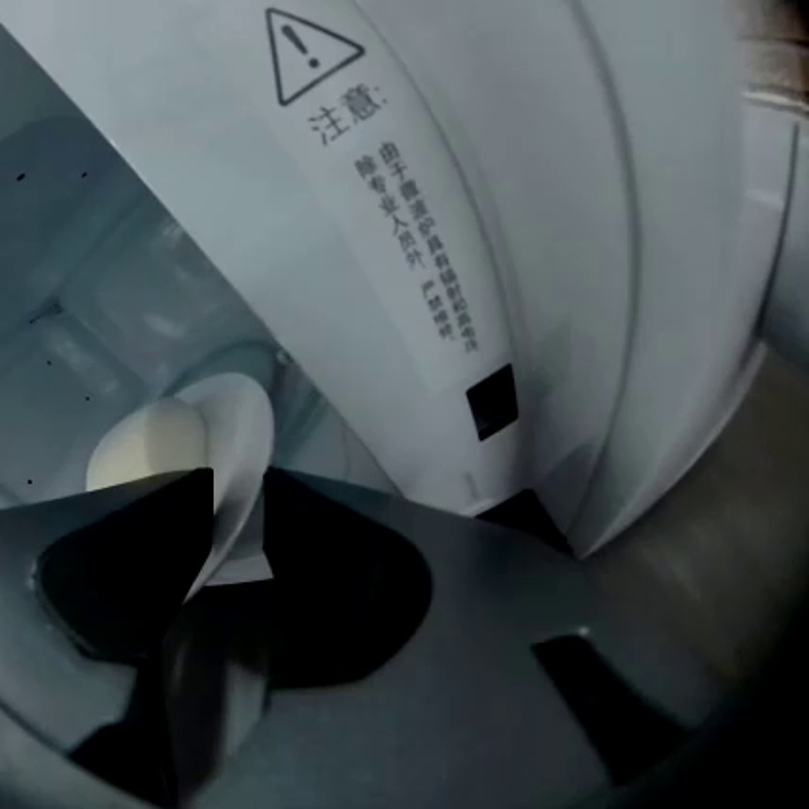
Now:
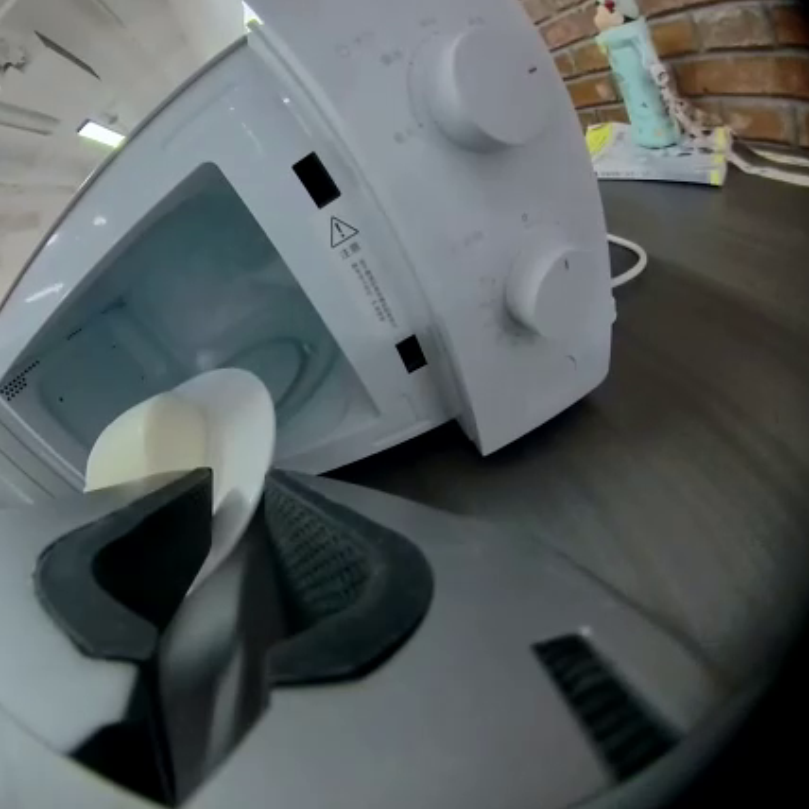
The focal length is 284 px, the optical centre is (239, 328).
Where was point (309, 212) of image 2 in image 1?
[195, 11]
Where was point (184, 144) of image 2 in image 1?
out of view
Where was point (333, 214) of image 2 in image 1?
[272, 2]
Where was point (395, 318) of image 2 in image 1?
[477, 327]
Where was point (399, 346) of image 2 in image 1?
[474, 391]
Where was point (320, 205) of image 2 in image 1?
out of view
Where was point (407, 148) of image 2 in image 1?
out of view
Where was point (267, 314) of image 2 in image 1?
[234, 309]
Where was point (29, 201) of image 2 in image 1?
hidden
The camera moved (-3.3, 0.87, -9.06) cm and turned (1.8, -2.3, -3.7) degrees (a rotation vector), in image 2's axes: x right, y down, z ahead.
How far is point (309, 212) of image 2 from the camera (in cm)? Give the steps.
In image 1: (195, 11)
Lens distortion: too large to triangulate
Estimated depth ~ 11.8 cm
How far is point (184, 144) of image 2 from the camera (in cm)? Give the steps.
In image 1: out of view, so can't triangulate
Estimated depth ~ 11.2 cm
